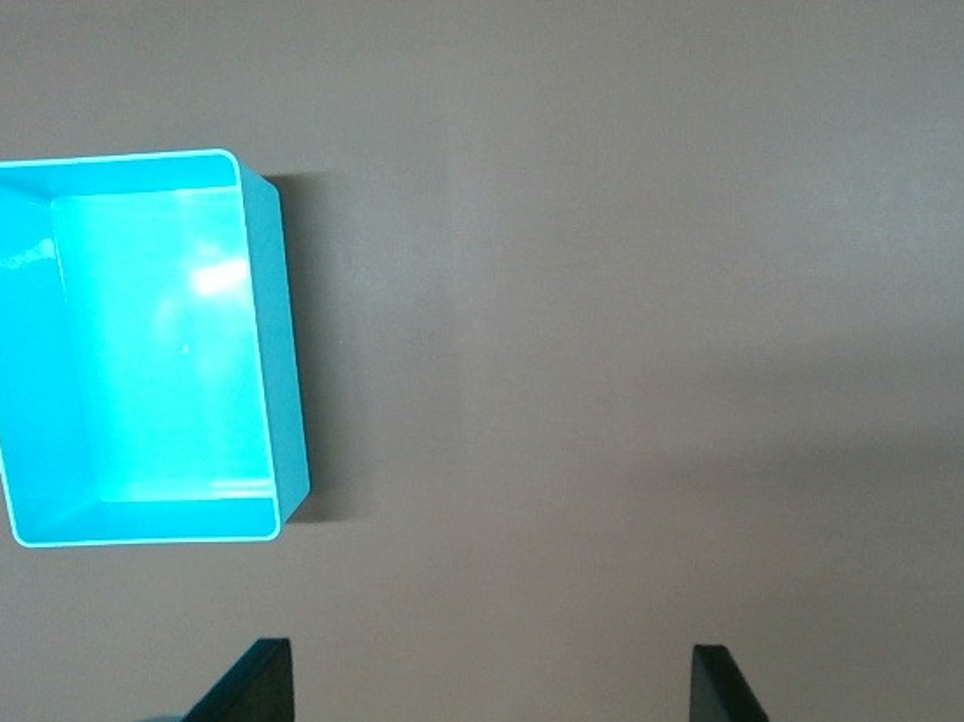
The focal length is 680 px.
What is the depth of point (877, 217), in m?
0.609
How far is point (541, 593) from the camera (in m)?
0.688
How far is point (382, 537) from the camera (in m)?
0.683
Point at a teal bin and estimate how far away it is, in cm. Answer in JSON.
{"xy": [132, 315], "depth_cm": 65.1}
